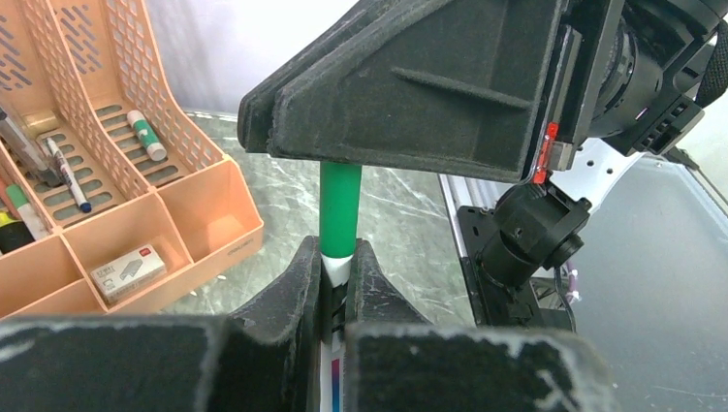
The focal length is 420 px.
From the camera, how far is the whitish pen at (335, 271)? Reply in plain English.

I'd estimate 114 millimetres.

The green cap at (340, 206) and the point at (228, 149): which is further from the camera? Reply in plain English.

My answer is the point at (228, 149).

How far is the green cap at (340, 206) located from the whitish pen at (335, 271)? Reply in plain English.

Just about 18 millimetres.

Can you tell how far the point at (293, 98) is from the camera? Reply in plain English.

92 millimetres or so.

If I'm looking through this camera, how far away is the point at (440, 96)? Reply in plain English.

Depth: 116 millimetres.

